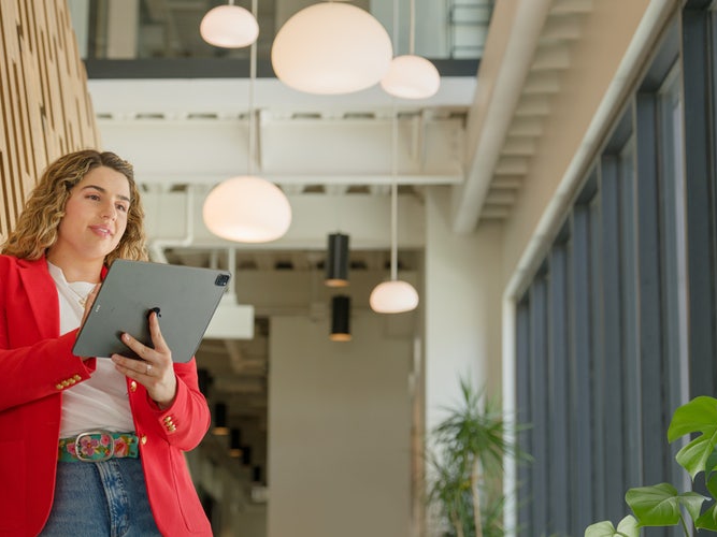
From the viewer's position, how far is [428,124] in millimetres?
8758

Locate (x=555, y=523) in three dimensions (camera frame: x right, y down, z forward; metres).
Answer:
(1.27, 1.64, 7.86)

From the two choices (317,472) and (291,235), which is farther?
(317,472)

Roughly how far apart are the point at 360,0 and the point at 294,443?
7.15 meters

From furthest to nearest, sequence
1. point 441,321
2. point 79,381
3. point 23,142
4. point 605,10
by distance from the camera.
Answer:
point 441,321 > point 605,10 > point 23,142 > point 79,381

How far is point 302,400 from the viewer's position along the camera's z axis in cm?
1348

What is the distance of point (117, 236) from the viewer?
2.44 metres

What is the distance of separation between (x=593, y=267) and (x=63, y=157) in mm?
4485

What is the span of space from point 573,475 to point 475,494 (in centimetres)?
117

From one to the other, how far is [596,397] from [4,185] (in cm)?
400

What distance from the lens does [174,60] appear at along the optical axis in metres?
7.73

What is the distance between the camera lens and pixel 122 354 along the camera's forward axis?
7.05ft

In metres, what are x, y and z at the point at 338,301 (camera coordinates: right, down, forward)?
(-0.19, 0.31, 11.62)

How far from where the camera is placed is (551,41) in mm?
6332

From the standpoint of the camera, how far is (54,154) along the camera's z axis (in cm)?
381

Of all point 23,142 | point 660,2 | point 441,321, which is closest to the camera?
point 23,142

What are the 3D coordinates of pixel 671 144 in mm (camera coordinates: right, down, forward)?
(1227, -487, 4800)

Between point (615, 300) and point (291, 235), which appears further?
point (291, 235)

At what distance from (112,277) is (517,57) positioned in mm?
4359

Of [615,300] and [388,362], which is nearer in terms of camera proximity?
[615,300]

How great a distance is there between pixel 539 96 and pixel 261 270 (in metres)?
6.50

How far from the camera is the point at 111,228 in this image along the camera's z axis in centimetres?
241

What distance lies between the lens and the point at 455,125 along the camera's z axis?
871cm
